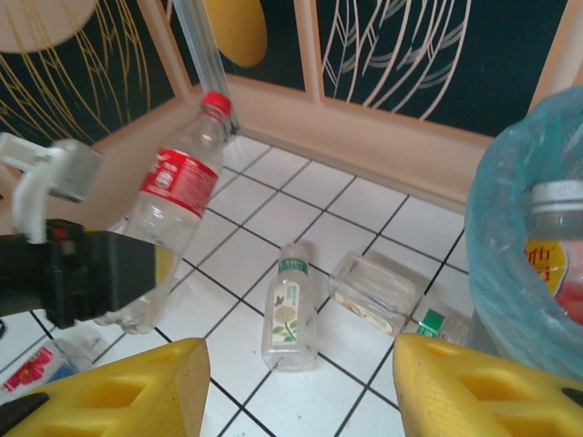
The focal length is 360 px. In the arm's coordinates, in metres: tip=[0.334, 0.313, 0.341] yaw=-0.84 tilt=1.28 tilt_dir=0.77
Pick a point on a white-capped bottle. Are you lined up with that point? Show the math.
White-capped bottle: pixel (557, 255)
Where the gripper would land if lowered vertically: below the picture
Offset right in the picture ≈ 0.149 m
Offset up in the picture ≈ 0.102 m
Picture right, in the arm's axes = (cos(yaw), sin(yaw)) = (cos(-0.84), sin(-0.84)) = (0.667, -0.745)
Picture up, in the arm's axes = (-sin(yaw), cos(yaw)) = (0.745, 0.667)
Move = offset right × picture right + offset up × picture up = 0.149 × (0.667, -0.745) + 0.102 × (0.745, 0.667) = (0.175, -0.043) m
Target = tip + move = (0.334, 0.313) + (0.175, -0.043) = (0.509, 0.270) m
Length of the move = √(0.175² + (-0.043)²) = 0.180 m
Lined up (within 0.02 m)? 0.180 ≥ 0.02, so no
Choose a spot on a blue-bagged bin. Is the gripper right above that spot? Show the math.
Blue-bagged bin: pixel (510, 273)
Where the gripper would land if lowered vertically: below the picture
Offset right in the picture ≈ 0.086 m
Offset up in the picture ≈ 0.052 m
Picture right, in the arm's axes = (cos(yaw), sin(yaw)) = (cos(-0.84), sin(-0.84)) = (0.667, -0.745)
Picture up, in the arm's axes = (-sin(yaw), cos(yaw)) = (0.745, 0.667)
Move = offset right × picture right + offset up × picture up = 0.086 × (0.667, -0.745) + 0.052 × (0.745, 0.667) = (0.096, -0.029) m
Target = tip + move = (0.334, 0.313) + (0.096, -0.029) = (0.430, 0.284) m
Length of the move = √(0.096² + (-0.029)²) = 0.100 m
Lined up (within 0.02 m)? 0.100 ≥ 0.02, so no
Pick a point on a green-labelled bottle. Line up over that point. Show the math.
Green-labelled bottle: pixel (291, 309)
Where the gripper would land if lowered vertically: below the picture
Offset right in the picture ≈ -0.041 m
Offset up in the picture ≈ 0.185 m
Picture right, in the arm's axes = (cos(yaw), sin(yaw)) = (cos(-0.84), sin(-0.84)) = (0.667, -0.745)
Picture up, in the arm's axes = (-sin(yaw), cos(yaw)) = (0.745, 0.667)
Move = offset right × picture right + offset up × picture up = -0.041 × (0.667, -0.745) + 0.185 × (0.745, 0.667) = (0.110, 0.154) m
Target = tip + move = (0.334, 0.313) + (0.110, 0.154) = (0.444, 0.467) m
Length of the move = √(0.110² + 0.154²) = 0.189 m
Lined up before moving (within 0.02 m)? 0.189 ≥ 0.02, so no
